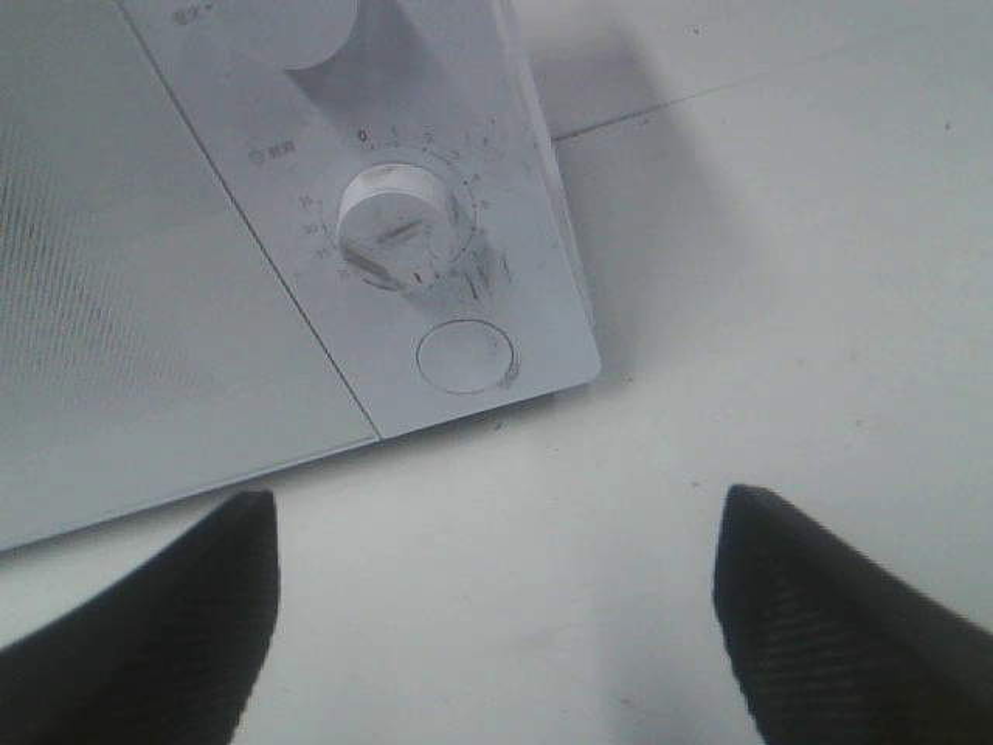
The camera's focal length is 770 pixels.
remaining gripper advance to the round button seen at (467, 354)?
Around 16.2 centimeters.
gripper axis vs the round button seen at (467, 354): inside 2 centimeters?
Nope.
